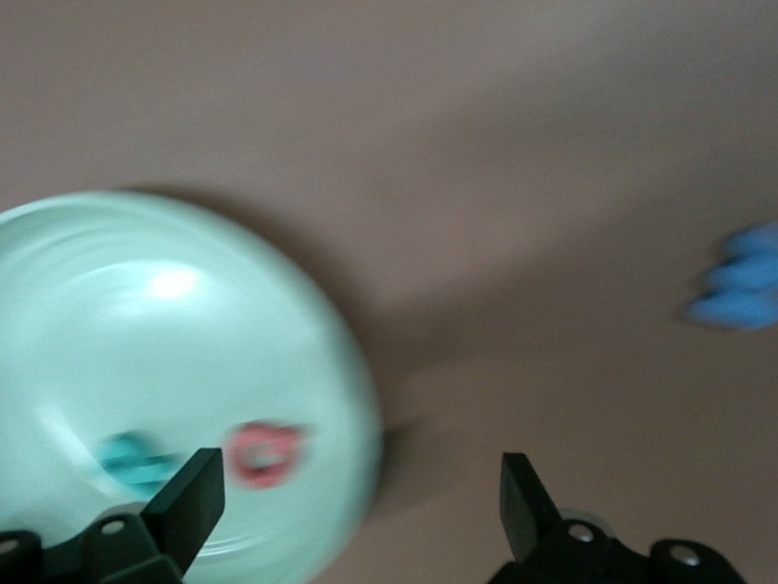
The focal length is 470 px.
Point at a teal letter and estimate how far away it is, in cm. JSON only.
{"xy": [131, 460], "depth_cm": 22.2}
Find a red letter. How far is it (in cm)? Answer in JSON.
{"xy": [265, 451], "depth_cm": 21.6}
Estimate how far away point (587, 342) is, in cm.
20.9
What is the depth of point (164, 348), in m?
0.211
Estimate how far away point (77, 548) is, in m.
0.101
